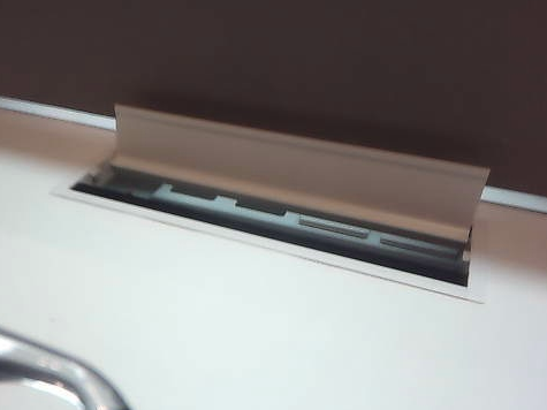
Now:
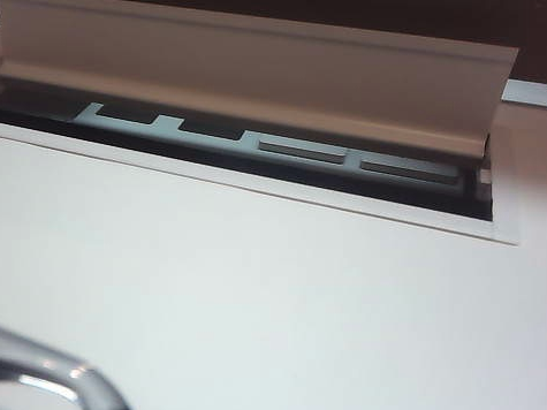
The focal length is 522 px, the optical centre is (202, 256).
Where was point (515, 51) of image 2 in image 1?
[487, 170]
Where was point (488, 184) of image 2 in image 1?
[467, 261]
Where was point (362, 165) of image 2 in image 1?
[381, 240]
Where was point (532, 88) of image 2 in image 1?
[506, 192]
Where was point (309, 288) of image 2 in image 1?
[338, 322]
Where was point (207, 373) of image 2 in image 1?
[272, 369]
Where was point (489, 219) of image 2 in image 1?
[464, 285]
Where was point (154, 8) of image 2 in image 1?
[232, 127]
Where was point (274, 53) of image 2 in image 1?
[316, 162]
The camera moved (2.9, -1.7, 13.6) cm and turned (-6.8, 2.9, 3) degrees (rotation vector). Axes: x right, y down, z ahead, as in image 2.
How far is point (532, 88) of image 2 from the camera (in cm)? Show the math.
Match in image 1: (506, 192)
Lens distortion: small
With the camera's turn undone = (506, 192) rotated by (6.8, -2.9, -3) degrees = (473, 115)
Disparity in x = 473 - 532 = -59 px
Pixels from centre = 473 - 202 = 271 px
Depth = (focal length * move right - pixels from centre * move ahead) / disparity = (522 * 2.9 - 271 * 13.6) / (-59) = (1513.8 - 3685.6) / (-59) = -2171.8 / (-59) = 36.8 cm
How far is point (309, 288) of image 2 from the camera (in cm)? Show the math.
Match in image 1: (338, 322)
Lens distortion: small
With the camera's turn undone = (338, 322) rotated by (6.8, -2.9, -3) degrees = (311, 253)
Disparity in y = 253 - 288 = -35 px
Pixels from centre = 253 - 256 = -3 px
Depth = (focal length * move down - pixels from centre * move ahead) / disparity = (522 * (-1.7) - (-3) * 13.6) / (-35) = (-887.4 - (-40.8)) / (-35) = -846.6 / (-35) = 24.2 cm
